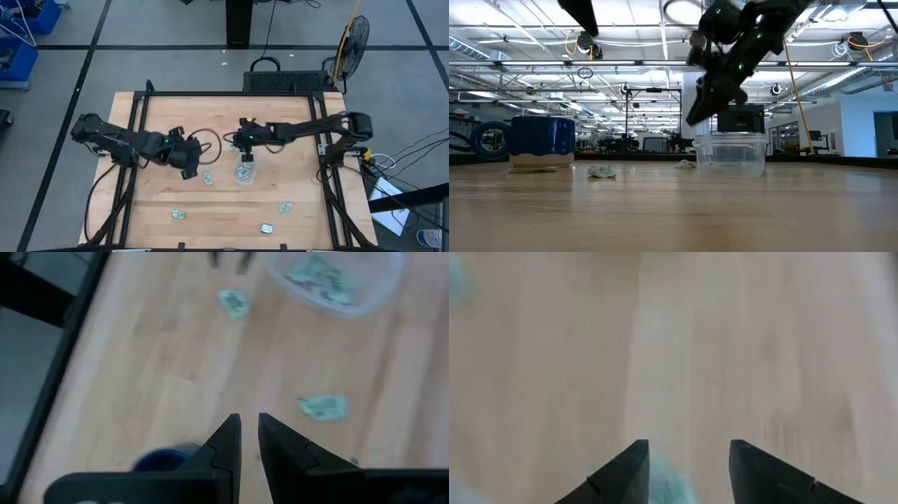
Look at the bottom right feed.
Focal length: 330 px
Q1. Determine the distance from the point at [542, 502] to the loose packet located at [673, 502]. Reply in plain English.
A1. I get 0.071 meters.

Q2. Which object has the greater depth, the point at [703, 298] or the loose packet located at [673, 502]? Reply in plain English.
A2. The point at [703, 298] lies farther out.

Q3. Check whether the distance from the camera to the point at [542, 502] is below 0.1 meters. Reply YES or NO.
A3. NO.

Q4. camera to the point at [561, 261] distance pls
Reply in plain English.
A4. The depth is 0.218 meters.

